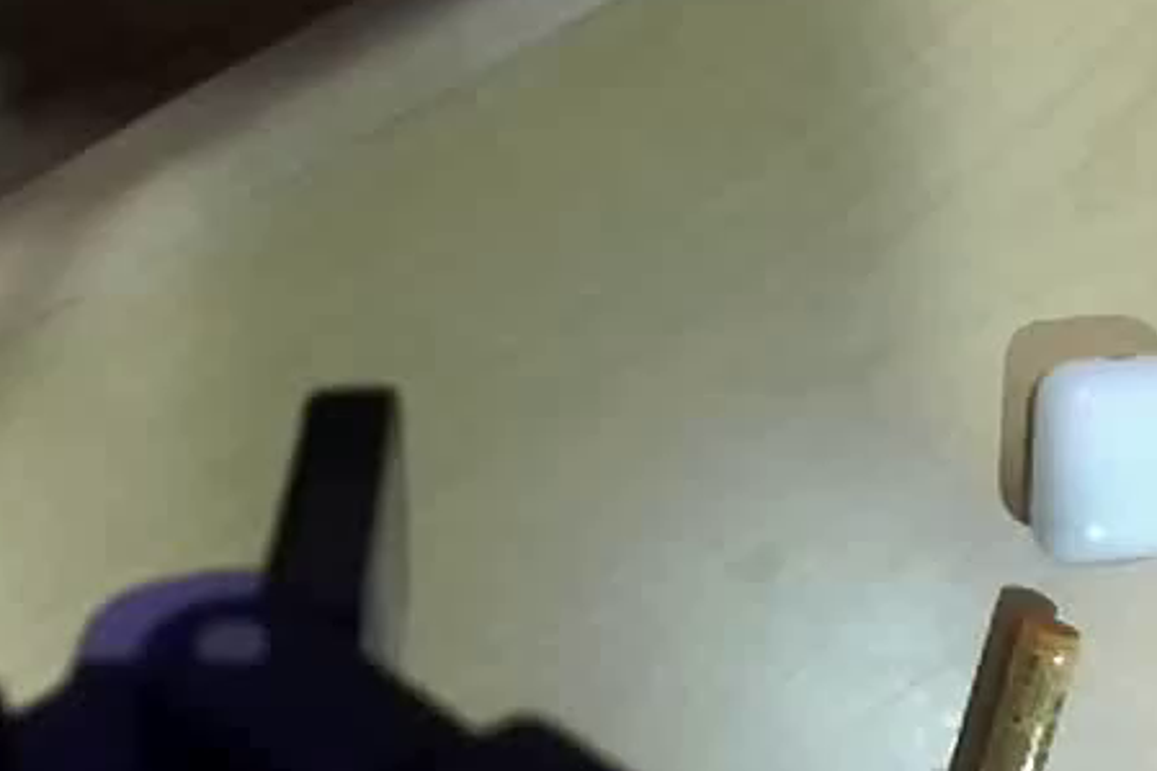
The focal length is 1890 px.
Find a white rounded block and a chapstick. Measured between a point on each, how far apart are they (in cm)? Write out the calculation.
White rounded block: pixel (1114, 411), depth ≈ 47.5 cm
Chapstick: pixel (1024, 689), depth ≈ 50.1 cm
Gap across the image ≈ 7.7 cm
Depth gap = 50.1 - 47.5 = 2.6 cm
Distance = √(gap across the image² + depth gap²) = √(7.7² + 2.6²) = 8.1 cm
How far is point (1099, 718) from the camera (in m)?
0.511
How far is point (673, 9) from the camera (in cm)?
45.2
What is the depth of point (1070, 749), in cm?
51.1
